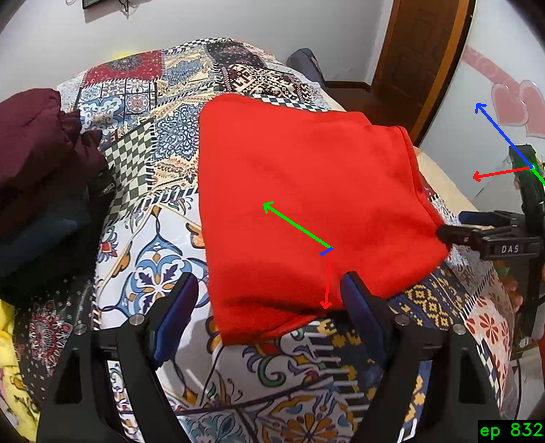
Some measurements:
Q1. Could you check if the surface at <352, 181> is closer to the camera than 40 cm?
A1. Yes

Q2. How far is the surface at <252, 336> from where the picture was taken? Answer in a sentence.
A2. The camera is 11.9 cm from the surface at <252, 336>.

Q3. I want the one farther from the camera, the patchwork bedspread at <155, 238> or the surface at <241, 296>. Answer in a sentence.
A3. The patchwork bedspread at <155, 238> is the more distant one.

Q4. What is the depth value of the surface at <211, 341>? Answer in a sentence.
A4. It's roughly 12.3 cm from the lens.

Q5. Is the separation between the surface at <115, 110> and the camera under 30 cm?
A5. No

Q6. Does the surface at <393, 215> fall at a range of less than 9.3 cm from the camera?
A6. No

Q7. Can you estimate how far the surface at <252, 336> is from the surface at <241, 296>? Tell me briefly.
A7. Best guess: 2.6 cm.

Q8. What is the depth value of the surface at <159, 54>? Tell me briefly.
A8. Somewhere near 47.3 cm.

